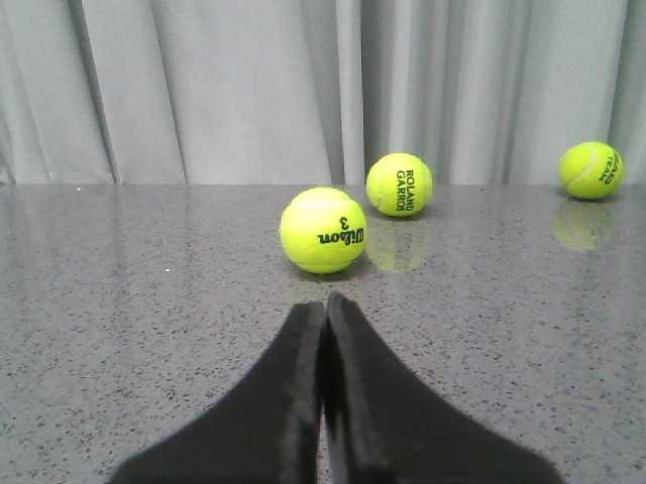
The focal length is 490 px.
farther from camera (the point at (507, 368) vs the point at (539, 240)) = The point at (539, 240).
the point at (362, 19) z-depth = 601 millimeters.
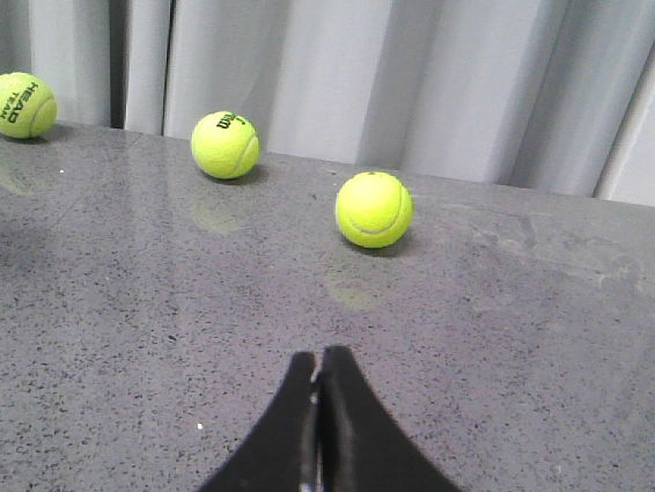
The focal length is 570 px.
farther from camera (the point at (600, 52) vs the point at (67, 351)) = The point at (600, 52).
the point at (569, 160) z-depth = 693 millimeters.
